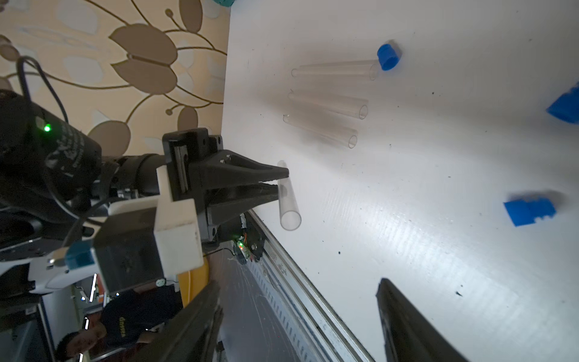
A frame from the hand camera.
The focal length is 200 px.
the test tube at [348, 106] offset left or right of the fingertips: Right: 2.5 in.
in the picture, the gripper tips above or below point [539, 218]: Below.
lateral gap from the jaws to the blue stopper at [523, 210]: Right: 5.8 in.
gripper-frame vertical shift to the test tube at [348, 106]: Up: 2.0 in.
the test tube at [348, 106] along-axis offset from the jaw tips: 7.5 in.
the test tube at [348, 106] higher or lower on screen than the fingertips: Higher.
